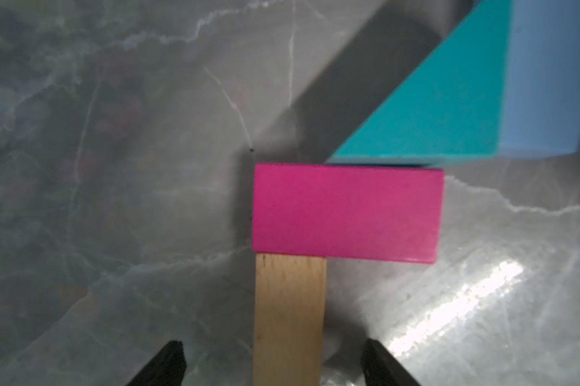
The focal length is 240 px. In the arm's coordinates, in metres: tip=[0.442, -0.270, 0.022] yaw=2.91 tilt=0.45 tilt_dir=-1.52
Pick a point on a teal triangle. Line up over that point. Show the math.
Teal triangle: at (434, 125)
Going straight down, the gripper lands at: (280, 352)
Offset right in the picture ~ 0.042 m
Offset up in the picture ~ 0.073 m
Picture right, in the arm's axes = (cos(yaw), sin(yaw)) = (cos(2.91), sin(2.91)) = (-0.973, 0.230)
Picture up, in the arm's axes = (-sin(yaw), cos(yaw)) = (-0.230, -0.973)
Move = offset right * picture right + offset up * picture up = 0.042 * (-0.973, 0.230) + 0.073 * (-0.230, -0.973) = (-0.058, -0.061) m
New position = tip + move = (0.442, -0.270) + (-0.058, -0.061) = (0.384, -0.331) m
Distance to move = sqrt((-0.058)**2 + (-0.061)**2) = 0.084 m
Lined up before the move (within 0.02 m)? 0.084 >= 0.02, so no
